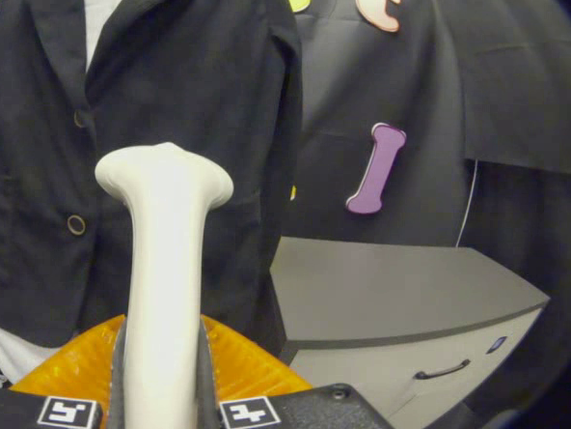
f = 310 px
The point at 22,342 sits 10.4 in from the camera.
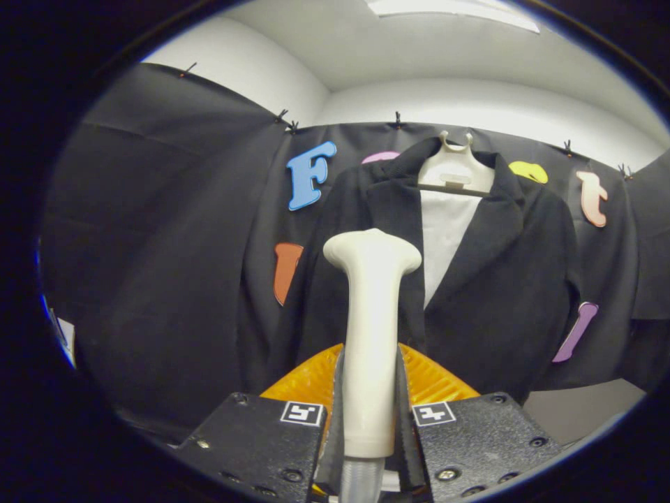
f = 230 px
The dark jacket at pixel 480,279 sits 8.6 in from the camera.
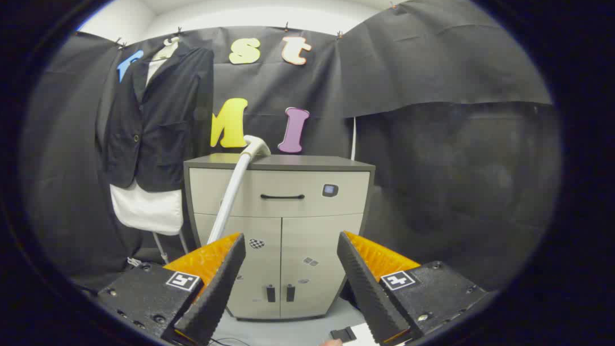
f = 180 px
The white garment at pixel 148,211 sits 16.5 in from the camera.
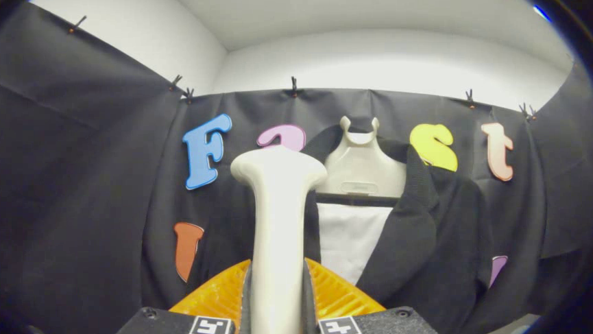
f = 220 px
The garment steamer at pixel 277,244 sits 4.7 in from the camera.
